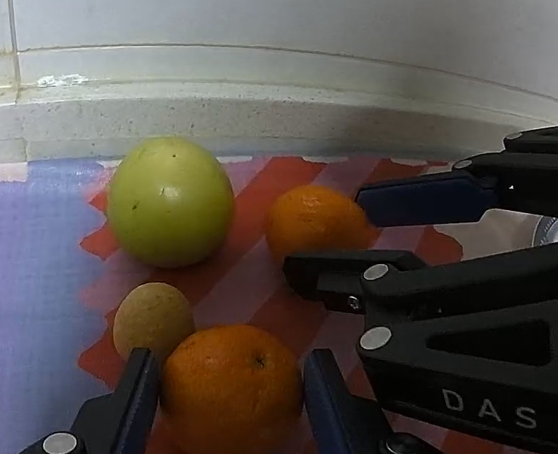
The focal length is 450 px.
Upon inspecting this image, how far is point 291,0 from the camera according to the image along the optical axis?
0.18 meters

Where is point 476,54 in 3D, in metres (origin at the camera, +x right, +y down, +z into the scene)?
(0.115, -0.098, 0.226)

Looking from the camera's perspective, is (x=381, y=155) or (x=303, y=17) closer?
(x=303, y=17)

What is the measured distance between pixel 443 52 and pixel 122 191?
0.18 m

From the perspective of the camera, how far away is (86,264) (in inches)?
6.38

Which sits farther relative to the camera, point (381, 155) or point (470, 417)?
point (381, 155)

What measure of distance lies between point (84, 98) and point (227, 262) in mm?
94

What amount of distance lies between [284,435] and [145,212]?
0.09 meters

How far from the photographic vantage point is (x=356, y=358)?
0.16 metres

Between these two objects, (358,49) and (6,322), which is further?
(358,49)

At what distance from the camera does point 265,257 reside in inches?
7.27

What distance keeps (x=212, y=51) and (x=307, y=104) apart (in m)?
0.05

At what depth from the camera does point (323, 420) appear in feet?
0.30

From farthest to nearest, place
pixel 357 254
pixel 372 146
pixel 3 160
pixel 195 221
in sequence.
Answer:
1. pixel 372 146
2. pixel 3 160
3. pixel 195 221
4. pixel 357 254

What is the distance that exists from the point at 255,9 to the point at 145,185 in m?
0.10

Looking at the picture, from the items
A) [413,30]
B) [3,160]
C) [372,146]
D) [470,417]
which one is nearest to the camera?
[470,417]

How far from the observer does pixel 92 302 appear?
0.496 feet

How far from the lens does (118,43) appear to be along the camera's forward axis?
17.6 centimetres

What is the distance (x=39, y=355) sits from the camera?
0.13 metres

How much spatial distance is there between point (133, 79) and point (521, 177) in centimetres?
16.3

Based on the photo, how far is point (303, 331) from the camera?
164mm

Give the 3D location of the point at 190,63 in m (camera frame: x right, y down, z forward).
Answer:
(-0.039, -0.075, 0.191)

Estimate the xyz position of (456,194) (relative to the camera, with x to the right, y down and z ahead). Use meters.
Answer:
(0.061, -0.011, 0.145)
